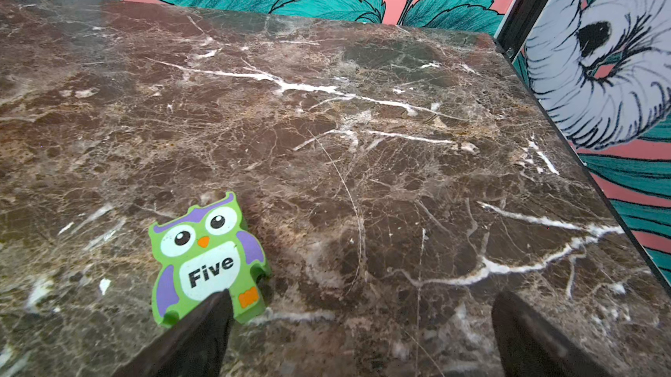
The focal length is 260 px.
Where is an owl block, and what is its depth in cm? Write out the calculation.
Position in the image: (209, 253)
Edge pixels: (159, 261), (265, 256)
Span in the image = √((265 − 159)² + (261 − 256)²) = 106 px
True span ≈ 5.5 cm
Depth = focal length × true span ÷ span in the image = 260 × 5.5 ÷ 106 = 13.5 cm
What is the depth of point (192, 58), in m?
0.274
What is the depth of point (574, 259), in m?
0.187
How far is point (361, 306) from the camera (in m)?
0.153
